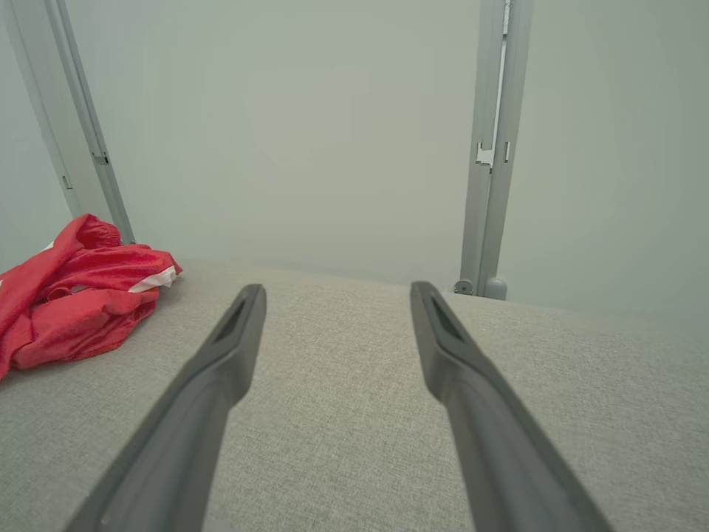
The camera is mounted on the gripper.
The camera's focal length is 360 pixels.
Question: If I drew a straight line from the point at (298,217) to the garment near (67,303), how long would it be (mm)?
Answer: 535 millimetres.

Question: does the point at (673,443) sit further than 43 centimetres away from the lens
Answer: No.

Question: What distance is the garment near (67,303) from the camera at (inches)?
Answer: 13.5 inches.

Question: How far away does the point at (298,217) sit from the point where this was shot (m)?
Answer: 0.831 metres.

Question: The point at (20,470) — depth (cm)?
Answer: 24.1 centimetres.

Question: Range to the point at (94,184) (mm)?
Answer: 959 millimetres.

